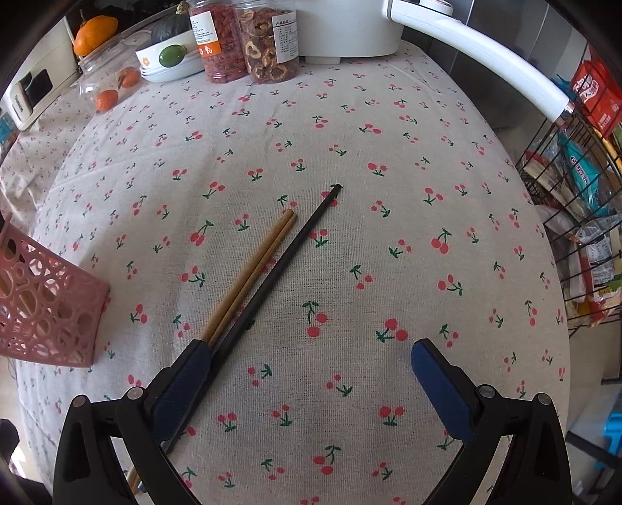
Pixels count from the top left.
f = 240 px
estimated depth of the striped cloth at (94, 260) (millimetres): No striped cloth in view.
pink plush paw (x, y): Not found.
